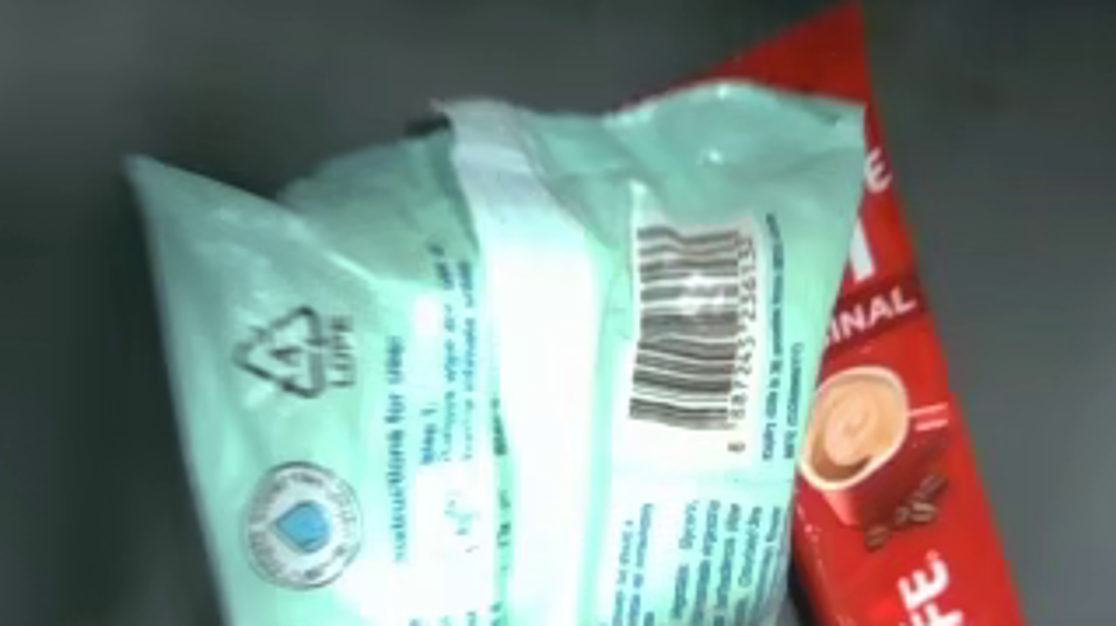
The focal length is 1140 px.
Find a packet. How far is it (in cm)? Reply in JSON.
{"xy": [495, 333], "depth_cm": 11.7}
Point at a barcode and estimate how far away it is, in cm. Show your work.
Location: (690, 264)
Endpoints: (689, 428), (697, 233)
Size in the image = √((697 - 689)² + (428 - 233)²) = 195 px
Actual size ≈ 2.2 cm
Depth = focal length · actual size / size in the image = 1140 · 2.2 / 195 = 12.9 cm
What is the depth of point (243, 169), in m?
0.132
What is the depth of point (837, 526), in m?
0.157
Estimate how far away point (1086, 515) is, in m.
0.183
